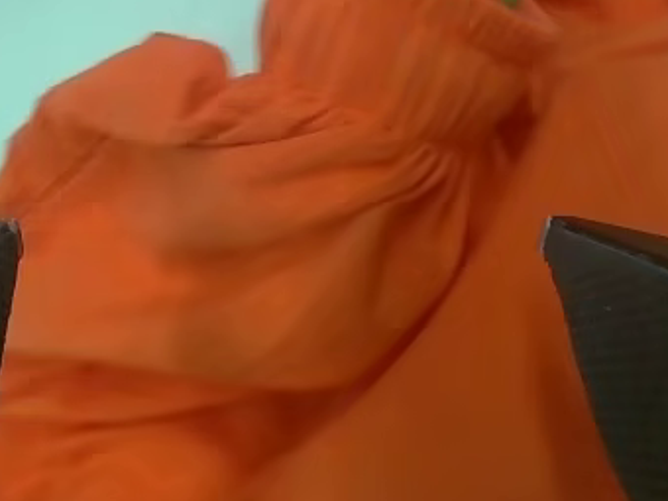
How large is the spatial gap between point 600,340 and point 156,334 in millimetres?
109

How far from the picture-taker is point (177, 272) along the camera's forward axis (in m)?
0.180

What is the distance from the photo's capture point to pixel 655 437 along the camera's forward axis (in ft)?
0.289

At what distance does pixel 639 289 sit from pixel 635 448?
18 millimetres

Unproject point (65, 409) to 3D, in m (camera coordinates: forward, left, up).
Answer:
(0.219, 0.077, -0.046)

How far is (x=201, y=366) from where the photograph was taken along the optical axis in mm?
179

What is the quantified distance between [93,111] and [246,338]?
72 mm

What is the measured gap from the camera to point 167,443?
0.683 feet

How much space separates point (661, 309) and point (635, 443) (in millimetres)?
17

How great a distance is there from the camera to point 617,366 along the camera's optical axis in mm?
95

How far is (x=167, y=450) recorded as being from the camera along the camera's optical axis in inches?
8.18

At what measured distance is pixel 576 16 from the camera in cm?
24.5

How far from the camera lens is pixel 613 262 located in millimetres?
94

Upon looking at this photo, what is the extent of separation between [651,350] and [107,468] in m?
0.167

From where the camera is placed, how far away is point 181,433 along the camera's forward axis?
0.207 metres

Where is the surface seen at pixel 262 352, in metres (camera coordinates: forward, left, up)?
(0.174, 0.016, -0.022)

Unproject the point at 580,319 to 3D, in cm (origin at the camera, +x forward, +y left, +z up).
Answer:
(10.4, -3.0, -0.8)
